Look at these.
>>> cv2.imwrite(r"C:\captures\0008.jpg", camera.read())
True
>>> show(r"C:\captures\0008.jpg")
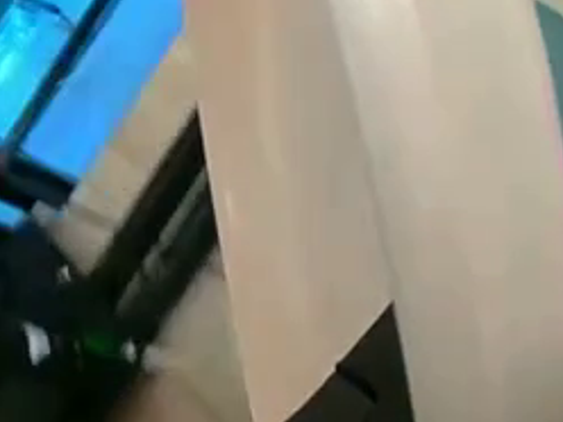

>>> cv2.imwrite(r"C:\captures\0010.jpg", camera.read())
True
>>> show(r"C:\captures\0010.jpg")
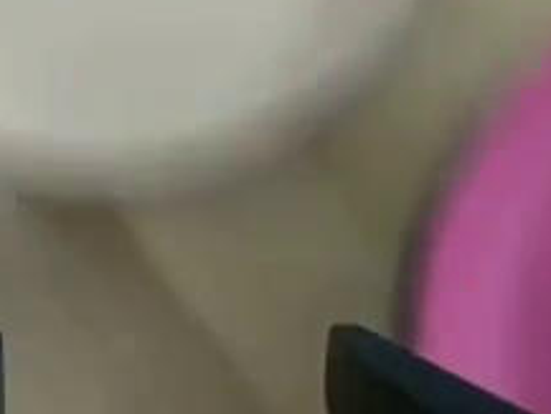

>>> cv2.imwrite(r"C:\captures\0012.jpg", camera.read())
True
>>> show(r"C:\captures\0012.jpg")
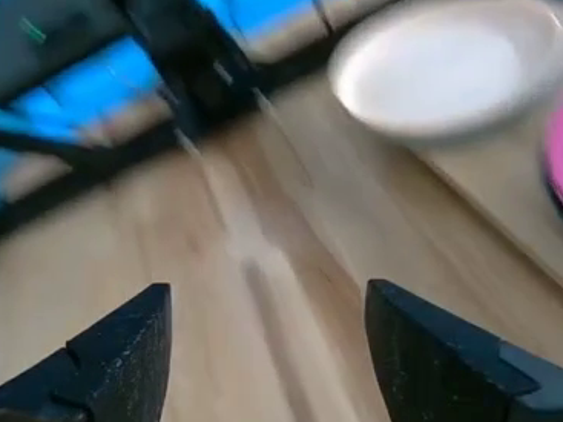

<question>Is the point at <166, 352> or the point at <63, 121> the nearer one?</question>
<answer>point at <166, 352></answer>
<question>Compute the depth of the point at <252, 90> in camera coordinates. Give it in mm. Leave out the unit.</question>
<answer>619</answer>
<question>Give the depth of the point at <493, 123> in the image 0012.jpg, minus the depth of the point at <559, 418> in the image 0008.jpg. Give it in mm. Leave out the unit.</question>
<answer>348</answer>
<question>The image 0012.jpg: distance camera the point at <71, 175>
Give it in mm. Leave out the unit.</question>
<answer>643</answer>
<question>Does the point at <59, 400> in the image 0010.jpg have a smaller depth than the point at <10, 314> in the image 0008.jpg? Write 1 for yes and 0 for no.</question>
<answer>1</answer>
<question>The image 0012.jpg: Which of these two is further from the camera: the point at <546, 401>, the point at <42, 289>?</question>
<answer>point at <42, 289></answer>
